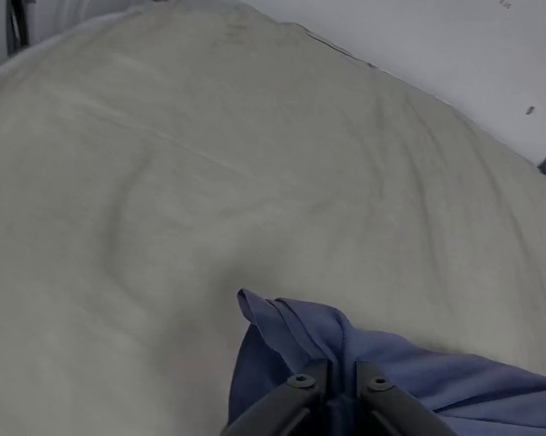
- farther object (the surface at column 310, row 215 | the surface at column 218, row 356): the surface at column 310, row 215
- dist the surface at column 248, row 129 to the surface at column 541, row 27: 1.104 m
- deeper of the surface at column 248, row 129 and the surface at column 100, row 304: the surface at column 248, row 129
